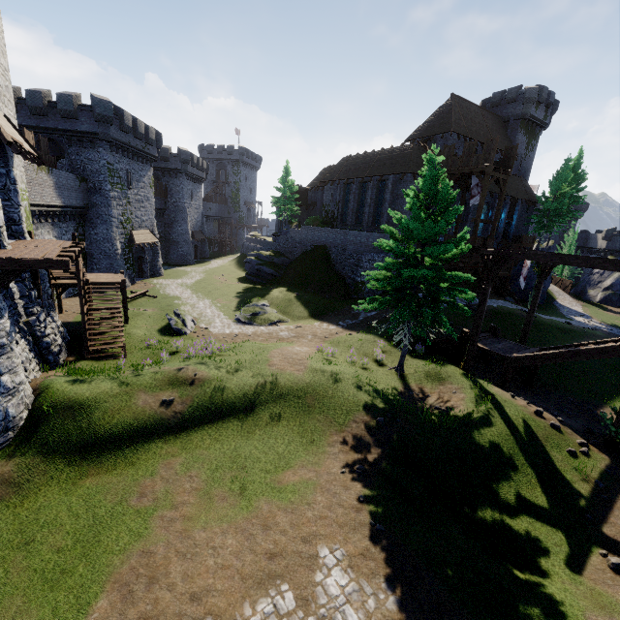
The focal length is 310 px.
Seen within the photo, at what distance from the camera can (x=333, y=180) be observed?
4047cm

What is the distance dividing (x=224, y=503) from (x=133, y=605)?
118 inches

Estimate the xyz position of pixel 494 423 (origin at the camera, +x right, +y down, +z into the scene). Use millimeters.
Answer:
(7418, 4576, 12461)

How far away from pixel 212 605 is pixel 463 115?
161 feet

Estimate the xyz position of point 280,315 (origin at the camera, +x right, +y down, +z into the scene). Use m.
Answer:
(-2.56, 0.46, 26.88)

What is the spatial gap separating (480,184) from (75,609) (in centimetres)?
3590

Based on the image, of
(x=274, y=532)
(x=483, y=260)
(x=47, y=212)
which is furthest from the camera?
(x=47, y=212)

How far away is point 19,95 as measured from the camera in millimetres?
27078

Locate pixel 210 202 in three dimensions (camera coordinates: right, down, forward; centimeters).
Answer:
(-2052, -2212, 6406)

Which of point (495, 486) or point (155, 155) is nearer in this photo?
point (495, 486)

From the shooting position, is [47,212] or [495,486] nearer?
[495,486]

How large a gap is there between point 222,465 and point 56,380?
23.2 ft

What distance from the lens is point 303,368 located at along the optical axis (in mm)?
16031

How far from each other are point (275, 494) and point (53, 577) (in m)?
5.41

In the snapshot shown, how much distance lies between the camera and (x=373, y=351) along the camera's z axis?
1958 centimetres

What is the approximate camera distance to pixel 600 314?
135 ft

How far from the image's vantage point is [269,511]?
29.4 ft

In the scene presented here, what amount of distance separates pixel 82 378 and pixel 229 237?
200 ft

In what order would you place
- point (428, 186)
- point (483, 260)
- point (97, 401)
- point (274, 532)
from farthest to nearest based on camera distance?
point (483, 260)
point (428, 186)
point (97, 401)
point (274, 532)

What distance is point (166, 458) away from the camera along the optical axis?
1071 cm

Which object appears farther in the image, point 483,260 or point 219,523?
point 483,260

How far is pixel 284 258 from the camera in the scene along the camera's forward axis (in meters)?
42.5

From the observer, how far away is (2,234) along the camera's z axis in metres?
10.9
